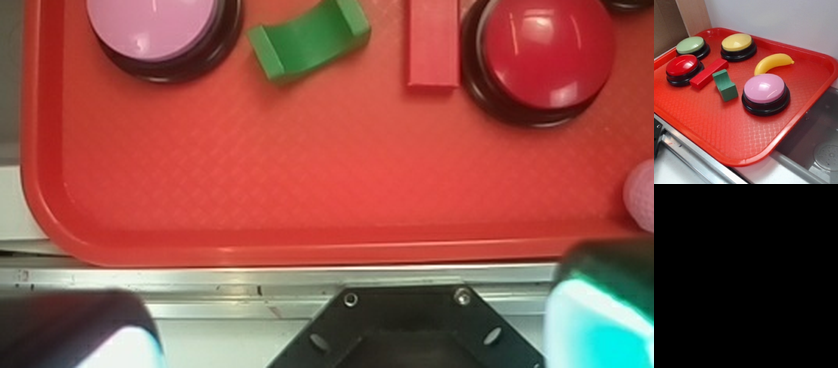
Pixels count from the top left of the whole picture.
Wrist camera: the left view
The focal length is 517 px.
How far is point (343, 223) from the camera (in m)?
0.293
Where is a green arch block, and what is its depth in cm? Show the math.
Position in the image: (307, 36)
Opposite edges: (259, 61), (362, 9)
Span in the image = sqrt((362 - 259)^2 + (61 - 9)^2) = 115 px
Actual span: about 6.2 cm
Distance from the camera = focal length * actual span / span in the image = 517 * 6.2 / 115 = 27.9 cm
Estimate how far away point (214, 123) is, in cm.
29.3
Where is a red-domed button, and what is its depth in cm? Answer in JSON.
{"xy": [539, 46], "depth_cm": 26.9}
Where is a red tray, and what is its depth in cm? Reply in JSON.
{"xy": [358, 201], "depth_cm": 29.2}
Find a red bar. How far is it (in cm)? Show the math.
Position in the image: (433, 7)
Opposite edges: (408, 8), (457, 8)
Span in the image = 457 - 408 = 49 px
Actual span: about 2.8 cm
Distance from the camera = focal length * actual span / span in the image = 517 * 2.8 / 49 = 29.5 cm
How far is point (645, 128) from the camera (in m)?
0.299
